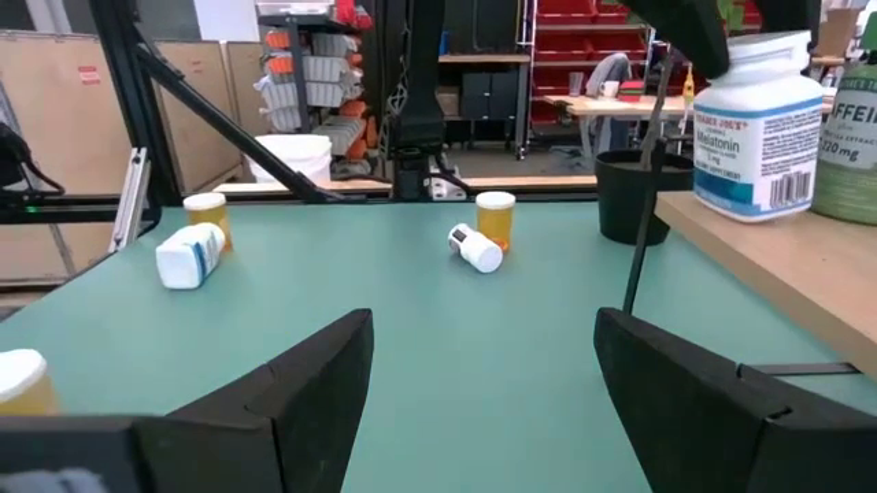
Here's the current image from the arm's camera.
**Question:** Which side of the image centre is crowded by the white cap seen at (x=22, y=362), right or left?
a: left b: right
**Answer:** a

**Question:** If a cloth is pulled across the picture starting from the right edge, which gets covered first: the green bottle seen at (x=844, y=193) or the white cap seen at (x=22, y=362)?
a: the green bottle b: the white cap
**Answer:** a

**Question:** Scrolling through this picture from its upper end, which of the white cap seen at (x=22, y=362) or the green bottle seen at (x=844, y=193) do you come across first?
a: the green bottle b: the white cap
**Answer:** a

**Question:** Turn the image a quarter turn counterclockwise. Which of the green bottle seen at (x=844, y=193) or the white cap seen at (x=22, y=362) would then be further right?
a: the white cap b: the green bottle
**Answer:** a

